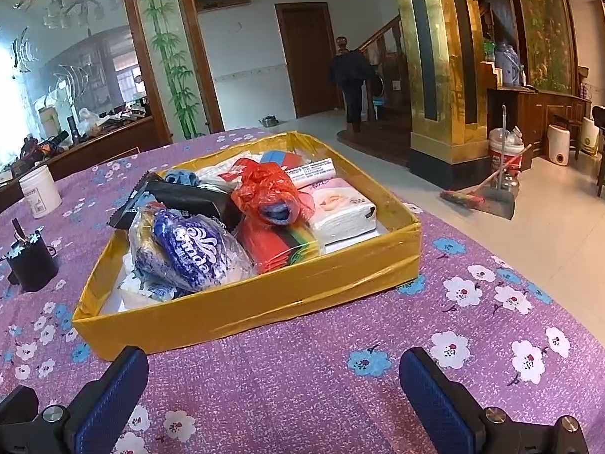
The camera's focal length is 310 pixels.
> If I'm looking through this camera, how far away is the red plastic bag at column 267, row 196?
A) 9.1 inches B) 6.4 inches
A)
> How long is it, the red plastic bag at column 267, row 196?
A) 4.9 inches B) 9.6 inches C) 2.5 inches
C)
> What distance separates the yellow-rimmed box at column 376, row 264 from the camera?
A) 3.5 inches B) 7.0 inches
B)
